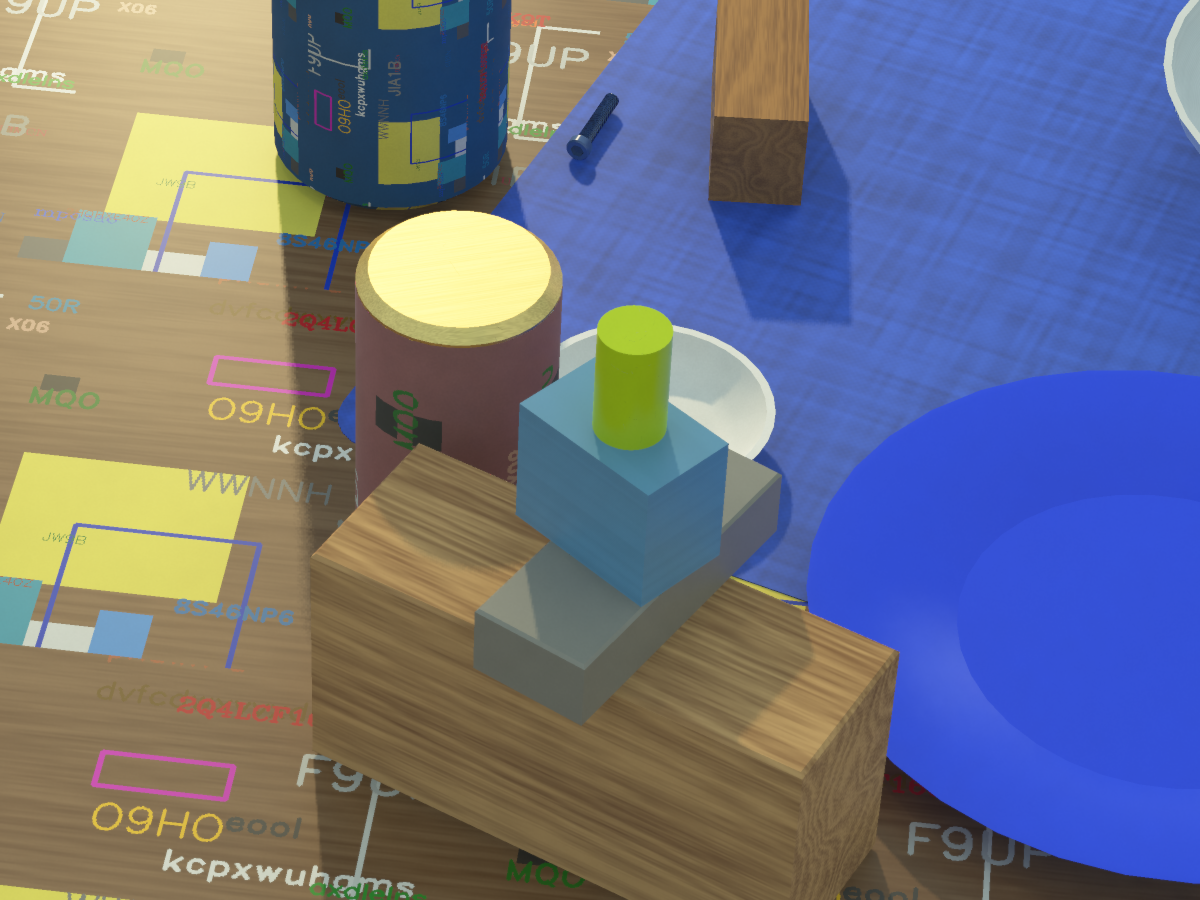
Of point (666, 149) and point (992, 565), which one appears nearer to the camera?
point (992, 565)

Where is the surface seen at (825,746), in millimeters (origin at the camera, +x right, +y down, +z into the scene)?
(66, 87, 1149)

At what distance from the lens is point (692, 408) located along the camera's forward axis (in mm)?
1381

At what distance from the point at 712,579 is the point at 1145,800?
168 mm

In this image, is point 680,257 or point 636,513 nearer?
point 636,513

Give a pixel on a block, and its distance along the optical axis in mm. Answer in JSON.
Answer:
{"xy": [759, 101], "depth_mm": 1455}

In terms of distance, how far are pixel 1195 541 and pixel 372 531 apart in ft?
0.997

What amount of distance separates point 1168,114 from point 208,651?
0.464 metres

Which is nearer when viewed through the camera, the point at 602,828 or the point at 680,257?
the point at 602,828

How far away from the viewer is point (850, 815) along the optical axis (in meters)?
1.199

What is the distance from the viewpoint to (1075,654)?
129.8 cm

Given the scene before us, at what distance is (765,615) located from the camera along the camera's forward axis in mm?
1187

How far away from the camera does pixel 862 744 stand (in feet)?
3.876

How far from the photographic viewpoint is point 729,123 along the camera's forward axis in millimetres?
1449

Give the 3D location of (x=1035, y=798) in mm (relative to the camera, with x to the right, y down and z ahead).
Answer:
(137, 110, 1239)

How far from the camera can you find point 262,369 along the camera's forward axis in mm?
1394

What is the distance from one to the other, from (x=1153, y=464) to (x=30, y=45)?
0.474 m

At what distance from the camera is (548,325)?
1243 millimetres
